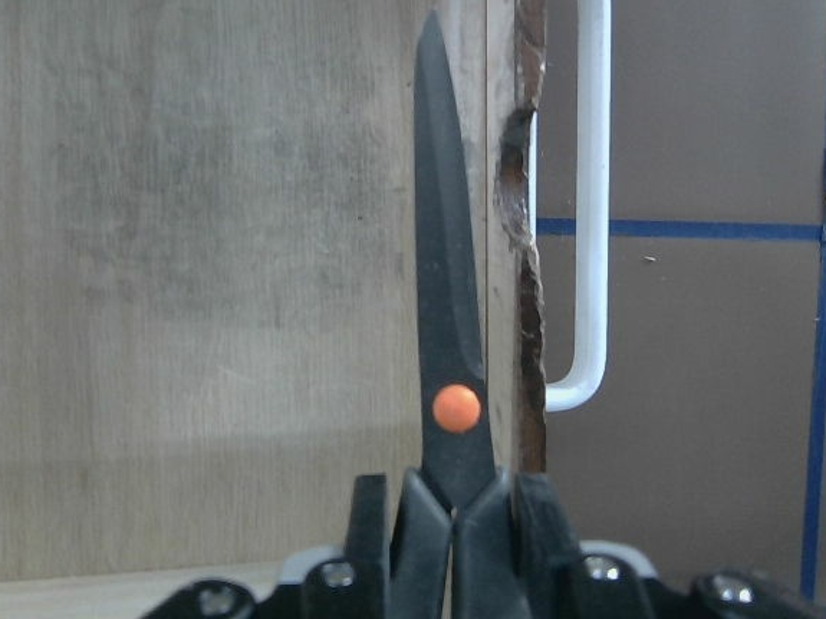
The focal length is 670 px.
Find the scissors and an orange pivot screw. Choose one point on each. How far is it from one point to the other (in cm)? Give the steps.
Scissors: at (486, 529), depth ≈ 14.5 cm
Orange pivot screw: at (457, 407), depth ≈ 14.3 cm
Gap in the image plane ≈ 2.8 cm
Depth gap = 14.5 - 14.3 = 0.2 cm
Total distance = √(gap in the image plane² + depth gap²) = √(2.8² + 0.2²) = 2.8 cm
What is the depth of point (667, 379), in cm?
40.6
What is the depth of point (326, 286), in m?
0.266
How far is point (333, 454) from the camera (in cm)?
27.1
